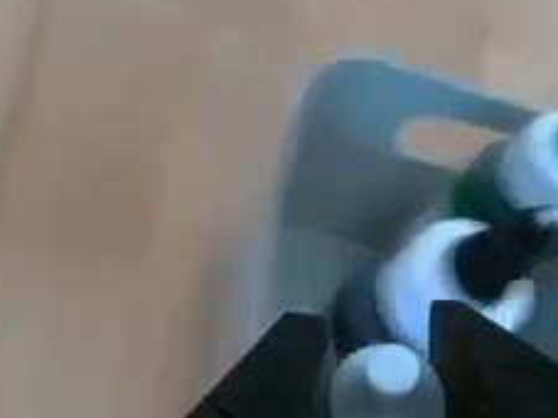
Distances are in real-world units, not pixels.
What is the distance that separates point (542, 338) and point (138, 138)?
14.4 centimetres

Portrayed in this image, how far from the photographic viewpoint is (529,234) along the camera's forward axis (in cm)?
16.0

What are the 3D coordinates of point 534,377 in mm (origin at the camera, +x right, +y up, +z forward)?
(26, -17, 80)

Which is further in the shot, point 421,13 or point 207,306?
point 421,13

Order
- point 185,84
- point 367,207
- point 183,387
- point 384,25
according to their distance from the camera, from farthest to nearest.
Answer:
1. point 384,25
2. point 185,84
3. point 367,207
4. point 183,387

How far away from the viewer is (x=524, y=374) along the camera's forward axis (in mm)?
81

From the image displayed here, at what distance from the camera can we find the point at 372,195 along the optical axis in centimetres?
24.6

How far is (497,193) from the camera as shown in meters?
0.200

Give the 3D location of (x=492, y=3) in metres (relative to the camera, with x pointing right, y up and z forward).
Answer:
(0.106, 0.101, 0.388)

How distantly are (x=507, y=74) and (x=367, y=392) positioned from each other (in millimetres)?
297

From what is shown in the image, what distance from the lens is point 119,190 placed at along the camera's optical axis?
258 mm

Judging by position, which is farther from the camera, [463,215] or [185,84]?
[185,84]

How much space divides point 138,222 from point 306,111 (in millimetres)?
78

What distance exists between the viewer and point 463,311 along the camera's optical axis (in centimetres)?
10.2

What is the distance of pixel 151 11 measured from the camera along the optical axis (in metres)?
0.305

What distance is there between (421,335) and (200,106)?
0.494 feet

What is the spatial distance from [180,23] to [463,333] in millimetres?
238

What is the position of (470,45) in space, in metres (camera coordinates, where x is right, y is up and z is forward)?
(0.089, 0.075, 0.364)

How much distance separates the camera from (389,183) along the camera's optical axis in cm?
24.2

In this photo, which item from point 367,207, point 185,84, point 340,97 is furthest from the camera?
point 185,84

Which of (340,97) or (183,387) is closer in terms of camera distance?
(340,97)

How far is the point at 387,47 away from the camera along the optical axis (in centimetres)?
34.3

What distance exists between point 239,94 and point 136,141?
0.157 ft
